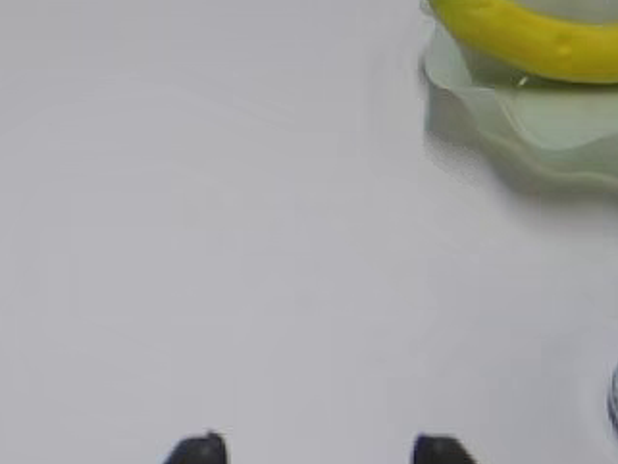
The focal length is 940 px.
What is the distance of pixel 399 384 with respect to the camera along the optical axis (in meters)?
0.43

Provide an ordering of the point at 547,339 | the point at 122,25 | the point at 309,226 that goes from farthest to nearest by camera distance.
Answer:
the point at 122,25 → the point at 309,226 → the point at 547,339

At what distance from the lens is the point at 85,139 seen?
541mm

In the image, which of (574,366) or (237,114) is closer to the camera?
(574,366)

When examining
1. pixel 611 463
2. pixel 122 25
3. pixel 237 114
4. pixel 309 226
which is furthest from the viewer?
pixel 122 25

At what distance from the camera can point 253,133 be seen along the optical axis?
551 mm

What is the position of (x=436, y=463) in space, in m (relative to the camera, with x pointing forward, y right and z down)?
(0.109, 0.015, 0.027)

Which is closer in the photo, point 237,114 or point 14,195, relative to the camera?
point 14,195

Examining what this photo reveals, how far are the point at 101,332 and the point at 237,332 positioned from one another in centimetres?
6.4

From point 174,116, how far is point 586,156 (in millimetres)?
234

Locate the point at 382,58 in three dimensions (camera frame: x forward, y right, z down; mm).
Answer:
(607, 47, -111)

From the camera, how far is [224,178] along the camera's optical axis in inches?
20.59

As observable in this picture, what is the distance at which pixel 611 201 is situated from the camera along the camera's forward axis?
52.4 centimetres

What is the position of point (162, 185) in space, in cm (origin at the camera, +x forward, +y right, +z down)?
(51.7, -8.0, -2.5)

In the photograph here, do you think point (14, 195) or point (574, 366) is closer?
point (574, 366)

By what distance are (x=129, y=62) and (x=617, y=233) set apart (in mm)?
308

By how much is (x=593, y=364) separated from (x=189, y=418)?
0.19 m

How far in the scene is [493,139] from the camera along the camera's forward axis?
1.764 feet

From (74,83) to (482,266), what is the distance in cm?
27.1

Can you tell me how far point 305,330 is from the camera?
451 mm

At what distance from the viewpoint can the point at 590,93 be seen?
1.925 ft

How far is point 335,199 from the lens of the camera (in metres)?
0.52

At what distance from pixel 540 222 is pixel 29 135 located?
29.0 cm
